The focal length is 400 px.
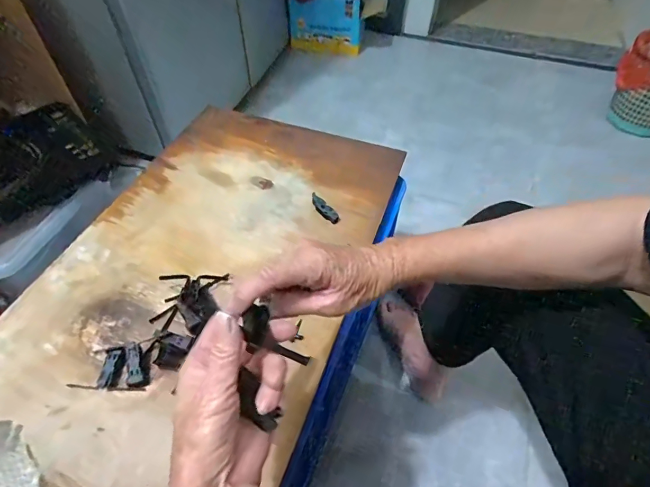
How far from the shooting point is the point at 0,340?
471mm

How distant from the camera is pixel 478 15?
1575 millimetres

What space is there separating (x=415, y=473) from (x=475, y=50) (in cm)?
144.2

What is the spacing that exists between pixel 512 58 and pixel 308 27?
2.425 feet

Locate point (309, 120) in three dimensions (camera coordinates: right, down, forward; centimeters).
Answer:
(-5.6, -44.5, 143.5)

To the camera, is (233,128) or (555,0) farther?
(555,0)

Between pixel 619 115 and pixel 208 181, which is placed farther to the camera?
pixel 619 115

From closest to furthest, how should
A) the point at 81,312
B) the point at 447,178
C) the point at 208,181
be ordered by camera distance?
the point at 81,312 < the point at 208,181 < the point at 447,178

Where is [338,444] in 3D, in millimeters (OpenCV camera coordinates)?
(24, 354, 700)

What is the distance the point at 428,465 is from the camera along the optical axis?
68.2 centimetres

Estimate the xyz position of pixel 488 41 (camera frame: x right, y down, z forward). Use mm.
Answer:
(607, -751, 1472)

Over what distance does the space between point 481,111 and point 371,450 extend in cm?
114.9

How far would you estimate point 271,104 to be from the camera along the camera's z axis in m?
1.374

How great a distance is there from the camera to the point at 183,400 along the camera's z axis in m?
0.271

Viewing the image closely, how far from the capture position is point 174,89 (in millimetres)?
1153

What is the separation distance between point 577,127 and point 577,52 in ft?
1.330

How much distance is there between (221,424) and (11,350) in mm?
369

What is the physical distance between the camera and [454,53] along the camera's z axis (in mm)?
1502

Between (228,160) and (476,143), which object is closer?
(228,160)

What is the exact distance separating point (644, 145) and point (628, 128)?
72 millimetres

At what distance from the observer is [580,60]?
1.393m

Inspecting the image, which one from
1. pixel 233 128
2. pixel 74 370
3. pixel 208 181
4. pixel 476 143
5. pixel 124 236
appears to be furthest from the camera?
pixel 476 143

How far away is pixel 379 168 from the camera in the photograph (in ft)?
2.222
